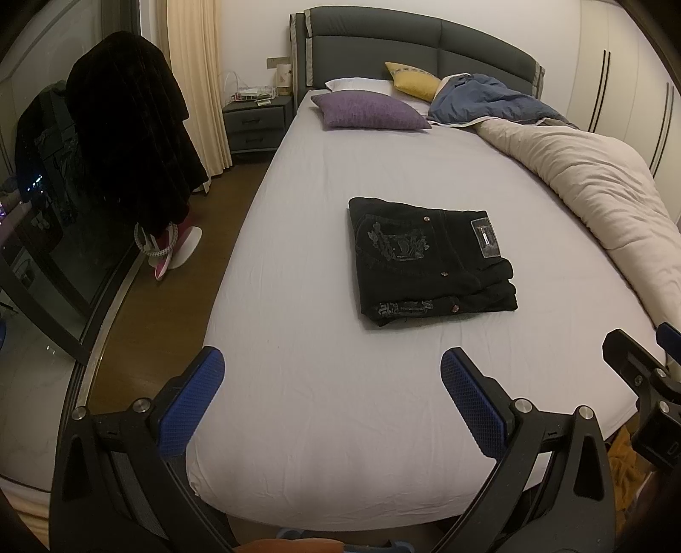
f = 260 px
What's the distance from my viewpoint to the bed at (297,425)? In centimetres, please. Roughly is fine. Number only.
27
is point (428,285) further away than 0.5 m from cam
No.
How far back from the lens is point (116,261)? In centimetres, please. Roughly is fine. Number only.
118
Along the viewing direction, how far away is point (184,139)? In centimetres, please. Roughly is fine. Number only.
97
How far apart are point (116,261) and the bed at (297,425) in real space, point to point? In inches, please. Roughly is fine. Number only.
61
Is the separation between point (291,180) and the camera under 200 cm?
Yes.
